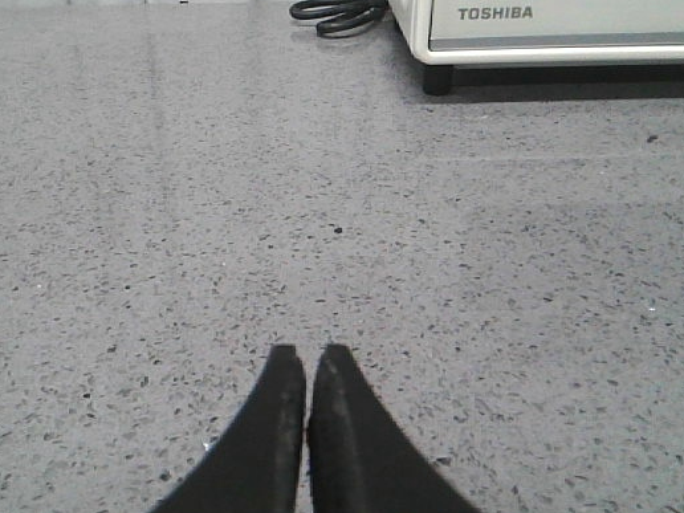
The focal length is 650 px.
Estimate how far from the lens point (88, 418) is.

about 19.0 centimeters

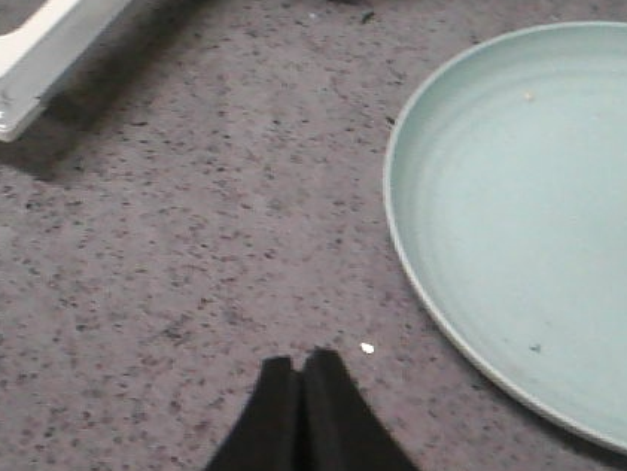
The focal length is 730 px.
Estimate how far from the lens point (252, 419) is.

about 9.2 centimeters

